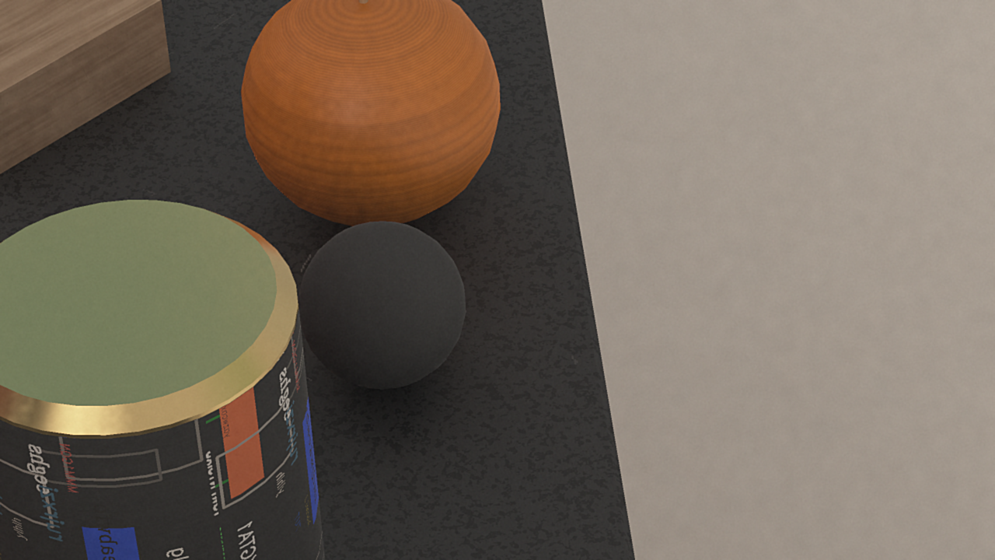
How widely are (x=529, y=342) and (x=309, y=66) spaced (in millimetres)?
93

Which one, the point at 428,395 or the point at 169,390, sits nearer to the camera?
the point at 169,390

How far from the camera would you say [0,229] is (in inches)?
29.45

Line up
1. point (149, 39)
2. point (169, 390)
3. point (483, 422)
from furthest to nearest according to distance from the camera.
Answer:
1. point (149, 39)
2. point (483, 422)
3. point (169, 390)

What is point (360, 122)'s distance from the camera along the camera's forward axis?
27.54 inches

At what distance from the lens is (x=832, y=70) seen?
77.65 inches

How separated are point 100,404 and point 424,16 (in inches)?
8.52

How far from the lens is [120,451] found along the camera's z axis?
52.8cm

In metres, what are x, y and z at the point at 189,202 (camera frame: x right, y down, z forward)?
(-0.087, -0.022, 0.755)

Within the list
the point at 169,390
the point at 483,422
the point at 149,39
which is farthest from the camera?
the point at 149,39

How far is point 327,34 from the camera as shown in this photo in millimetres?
705

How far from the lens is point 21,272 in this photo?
1.831ft

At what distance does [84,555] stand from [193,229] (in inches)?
2.87

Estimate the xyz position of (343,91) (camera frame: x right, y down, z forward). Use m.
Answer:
(-0.040, -0.049, 0.699)

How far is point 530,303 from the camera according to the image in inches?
28.18

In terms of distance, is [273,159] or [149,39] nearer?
[273,159]

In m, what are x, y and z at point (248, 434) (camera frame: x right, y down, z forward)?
(-0.050, 0.031, 0.541)

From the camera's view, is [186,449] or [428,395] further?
[428,395]

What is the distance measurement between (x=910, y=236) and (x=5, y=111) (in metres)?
1.14

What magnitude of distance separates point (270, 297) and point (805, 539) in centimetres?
108.8

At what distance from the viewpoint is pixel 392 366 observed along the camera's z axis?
0.67 meters

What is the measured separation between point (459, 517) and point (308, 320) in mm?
64

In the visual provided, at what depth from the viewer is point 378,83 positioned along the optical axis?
0.70m
